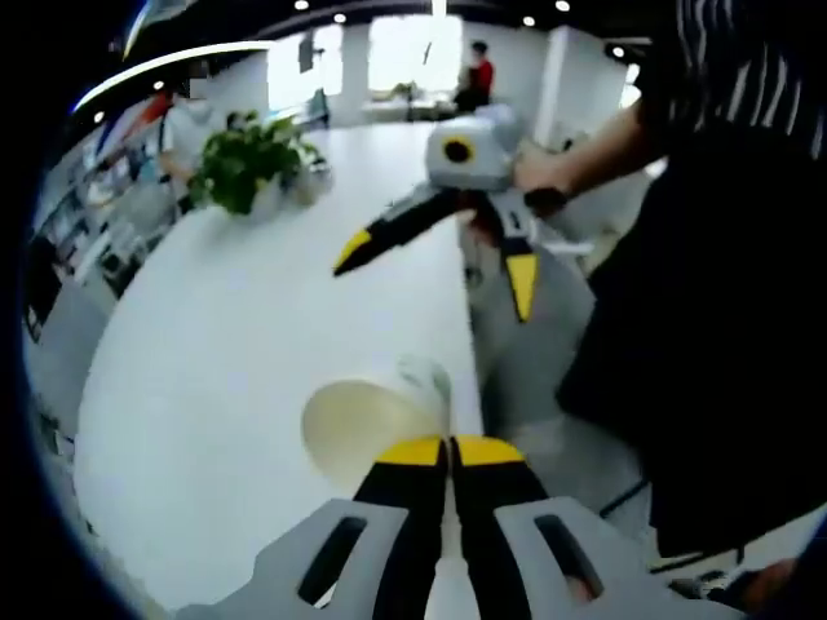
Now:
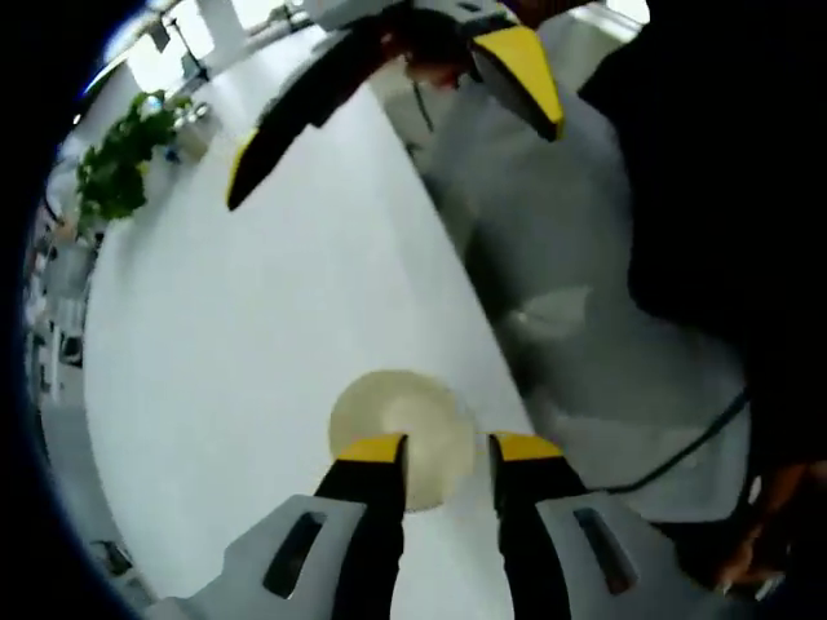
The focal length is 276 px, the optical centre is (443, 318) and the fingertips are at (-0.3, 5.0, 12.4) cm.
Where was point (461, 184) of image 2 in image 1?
[494, 324]
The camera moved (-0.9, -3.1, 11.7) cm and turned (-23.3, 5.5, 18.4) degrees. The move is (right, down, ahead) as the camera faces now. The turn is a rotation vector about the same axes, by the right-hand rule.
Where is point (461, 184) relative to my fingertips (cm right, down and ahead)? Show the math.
Match in image 1: (494, 324)
Lens distortion: too large to triangulate
Depth by eye ≈ 26.6 cm
Right of the camera ≈ 2.0 cm
Down from the camera ≈ -14.1 cm
Offset = (right, down, depth) − fingertips = (2.0, -14.1, 26.6) − (-0.3, 5.0, 12.4) = (2.3, -19.1, 14.2) cm
Between the fingers? no
